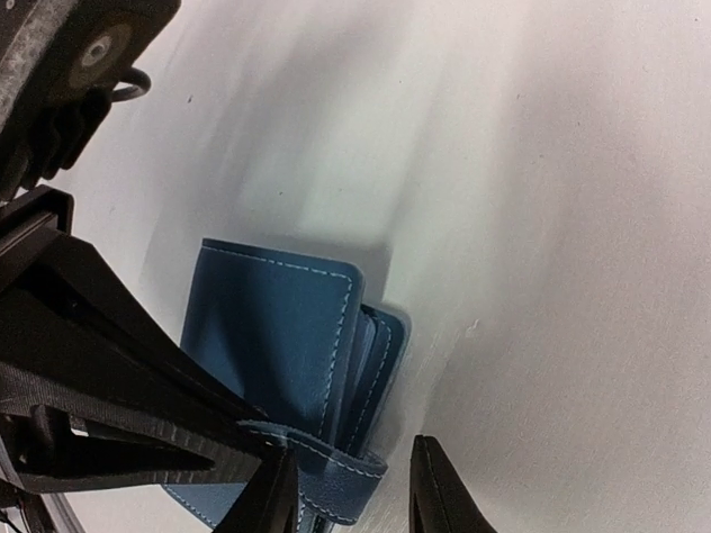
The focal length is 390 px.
The estimated depth of the surface at (201, 439) from the camera is 8.2 centimeters.
From the viewpoint of this photo, the surface at (545, 19) is 9.2 centimeters away.
The camera's distance to the surface at (502, 178) comes out to 9.6 centimeters.
Between the surface at (218, 372) and the surface at (660, 209), the object deeper in the scene is the surface at (218, 372).
The surface at (96, 366) sits 7.0 centimeters from the camera.
